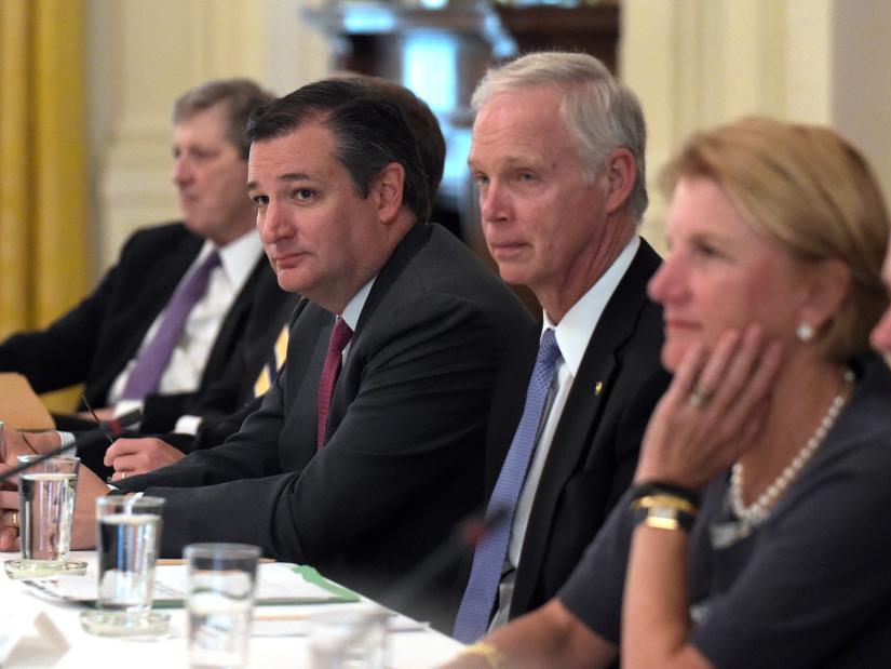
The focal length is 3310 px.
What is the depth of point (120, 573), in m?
2.888
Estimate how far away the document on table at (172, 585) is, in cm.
304.3
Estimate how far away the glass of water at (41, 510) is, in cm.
313.8
